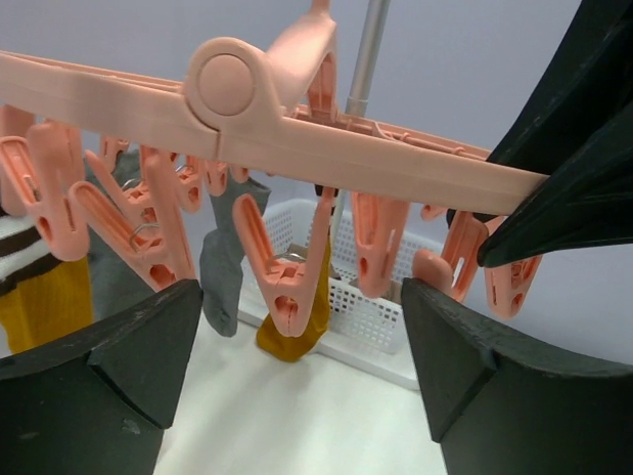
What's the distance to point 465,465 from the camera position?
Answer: around 3.5 in
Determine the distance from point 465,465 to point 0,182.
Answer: around 9.2 in
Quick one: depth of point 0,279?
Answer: around 8.5 in
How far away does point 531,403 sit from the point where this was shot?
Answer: around 2.4 in
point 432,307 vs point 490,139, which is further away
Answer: point 490,139
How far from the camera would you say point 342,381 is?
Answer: around 21.0 in
